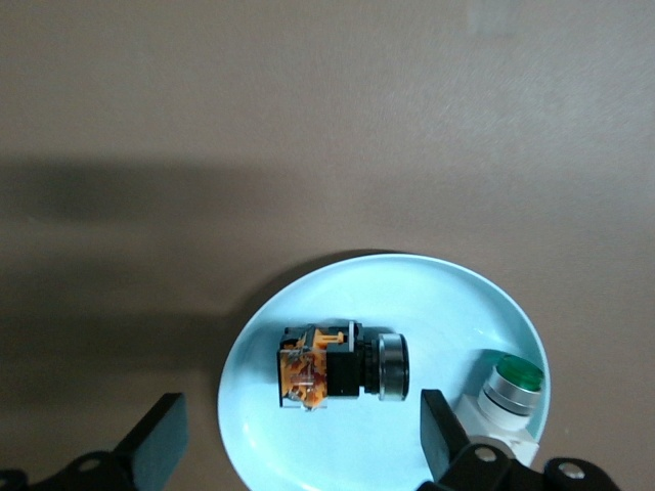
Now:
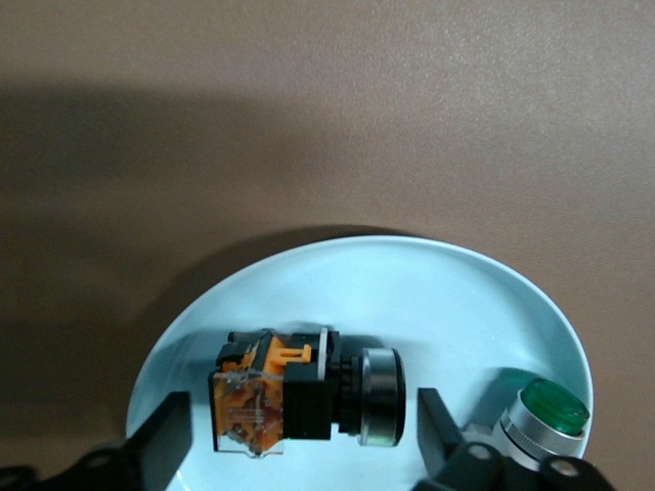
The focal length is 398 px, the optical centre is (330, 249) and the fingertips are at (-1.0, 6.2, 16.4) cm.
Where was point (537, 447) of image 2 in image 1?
[509, 401]
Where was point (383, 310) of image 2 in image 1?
[393, 308]
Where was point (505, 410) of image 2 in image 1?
[485, 380]
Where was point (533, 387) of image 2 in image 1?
[504, 360]
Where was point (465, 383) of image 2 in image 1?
[455, 361]
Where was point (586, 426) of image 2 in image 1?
[542, 383]
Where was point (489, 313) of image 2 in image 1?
[468, 308]
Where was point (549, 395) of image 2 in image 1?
[515, 365]
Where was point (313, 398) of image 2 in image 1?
[346, 364]
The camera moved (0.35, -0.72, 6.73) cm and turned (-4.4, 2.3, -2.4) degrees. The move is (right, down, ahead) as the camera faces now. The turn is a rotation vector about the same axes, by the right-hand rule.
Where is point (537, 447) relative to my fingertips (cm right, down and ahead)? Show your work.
Match in image 1: (509, 401)
Lens distortion: small
Without the rotation = (509, 401) rotated by (4.4, -2.3, 2.4) degrees = (480, 371)
Disparity in y = 371 − 447 = -76 px
Pixels from centre = 371 − 249 = 122 px
Depth = (focal length × move down − pixels from centre × move ahead) ÷ disparity = (398 × (-0.72) − 122 × 6.73) ÷ (-76) = (-286.56 − 821.06) ÷ (-76) = -1107.62 ÷ (-76) = 14.6 cm
Right of the camera = (x − centre x) × depth ÷ focal length = (537 − 330) × 14.6 ÷ 398 = 7.6 cm
Down from the camera = (y − centre y) × depth ÷ focal length = (447 − 249) × 14.6 ÷ 398 = 7.3 cm
From the fingertips = (right, down, depth) − fingertips = (7.6, 7.3, 14.6) − (-1.0, 6.2, 16.4) = (8.6, 1.1, -1.8) cm
Between the fingers? no
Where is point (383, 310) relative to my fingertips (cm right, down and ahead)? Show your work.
Match in image 1: (393, 308)
Lens distortion: small
Without the rotation = (393, 308) rotated by (4.4, -2.3, 2.4) degrees = (374, 279)
Disparity in y = 279 − 310 = -31 px
Pixels from centre = 279 − 249 = 30 px
Depth = (focal length × move down − pixels from centre × move ahead) ÷ disparity = (398 × (-0.72) − 30 × 6.73) ÷ (-31) = (-286.56 − 201.9) ÷ (-31) = -488.46 ÷ (-31) = 15.8 cm
Right of the camera = (x − centre x) × depth ÷ focal length = (383 − 330) × 15.8 ÷ 398 = 2.1 cm
Down from the camera = (y − centre y) × depth ÷ focal length = (310 − 249) × 15.8 ÷ 398 = 2.4 cm
From the fingertips = (right, down, depth) − fingertips = (2.1, 2.4, 15.8) − (-1.0, 6.2, 16.4) = (3.1, -3.8, -0.6) cm
Between the fingers? no
